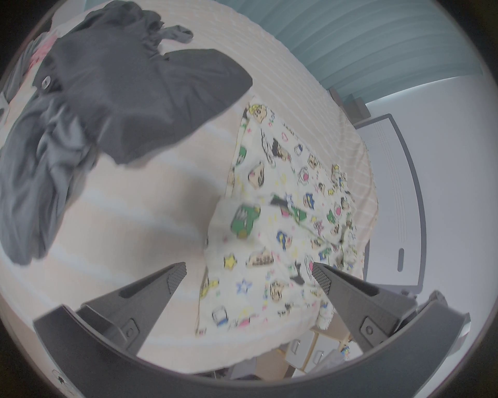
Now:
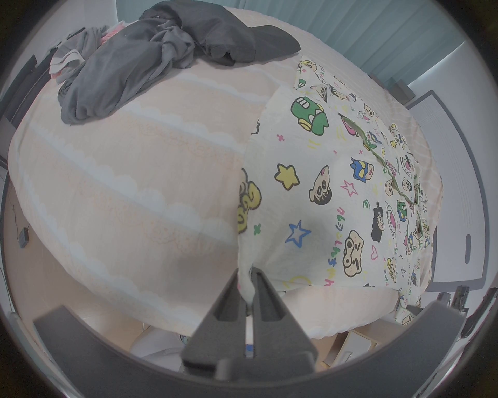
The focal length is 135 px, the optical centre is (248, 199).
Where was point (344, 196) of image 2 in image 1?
[253, 295]
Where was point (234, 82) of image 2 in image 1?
[148, 198]
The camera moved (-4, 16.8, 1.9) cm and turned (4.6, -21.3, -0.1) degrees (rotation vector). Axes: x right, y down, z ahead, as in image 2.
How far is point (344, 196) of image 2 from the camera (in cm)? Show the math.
Same point in image 1: (253, 295)
Lens distortion: too large to triangulate
Estimated depth ≈ 13.6 cm
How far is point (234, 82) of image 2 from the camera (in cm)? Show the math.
Same point in image 1: (148, 198)
Lens distortion: too large to triangulate
Estimated depth ≈ 14.5 cm
